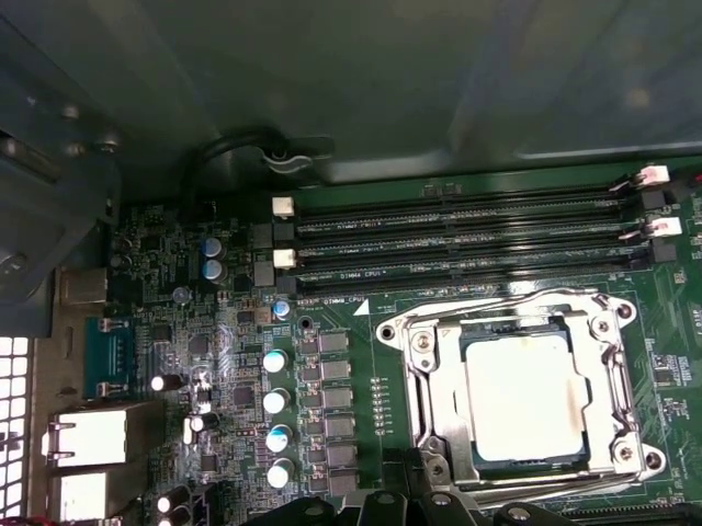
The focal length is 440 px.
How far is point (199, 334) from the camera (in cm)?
17.4
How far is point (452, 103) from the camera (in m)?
0.14
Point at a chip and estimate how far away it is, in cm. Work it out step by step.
Position in the image: (340, 397)
Opposite edges: (323, 399), (353, 397)
Size in pixels = sqrt((353 - 323)^2 + (399 - 397)^2) = 30 px
Physical size: about 1.1 cm
Depth = focal length * physical size / size in pixels = 440 * 1.1 / 30 = 16.1 cm
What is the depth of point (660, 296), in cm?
17.2
